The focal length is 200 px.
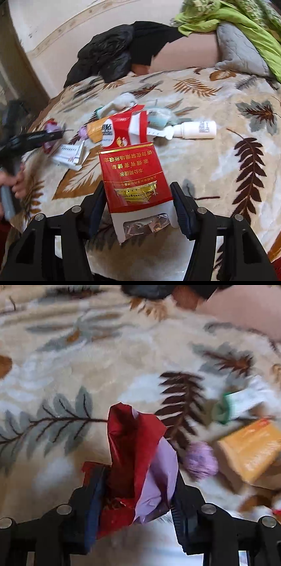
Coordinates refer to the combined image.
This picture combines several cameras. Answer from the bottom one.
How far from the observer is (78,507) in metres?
0.079

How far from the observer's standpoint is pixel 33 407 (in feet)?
0.551

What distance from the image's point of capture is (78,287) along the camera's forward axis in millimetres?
342

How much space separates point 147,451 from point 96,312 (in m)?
0.314

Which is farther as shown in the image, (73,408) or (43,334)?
(43,334)

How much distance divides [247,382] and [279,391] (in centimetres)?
14.9

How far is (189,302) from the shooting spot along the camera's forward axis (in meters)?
0.470

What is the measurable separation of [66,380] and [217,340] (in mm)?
317

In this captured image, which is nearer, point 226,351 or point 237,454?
point 237,454

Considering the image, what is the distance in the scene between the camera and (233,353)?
1.124 feet

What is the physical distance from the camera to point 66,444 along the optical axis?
15.6 cm

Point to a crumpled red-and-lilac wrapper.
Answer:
[138,462]

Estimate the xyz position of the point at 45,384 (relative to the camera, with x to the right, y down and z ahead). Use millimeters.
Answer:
(-93, -39, 182)

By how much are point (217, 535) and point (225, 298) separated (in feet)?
1.966

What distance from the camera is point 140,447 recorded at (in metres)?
0.085

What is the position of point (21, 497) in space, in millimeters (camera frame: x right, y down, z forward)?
(-84, 52, 121)

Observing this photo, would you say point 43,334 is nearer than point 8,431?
No

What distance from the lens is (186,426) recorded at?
0.682ft
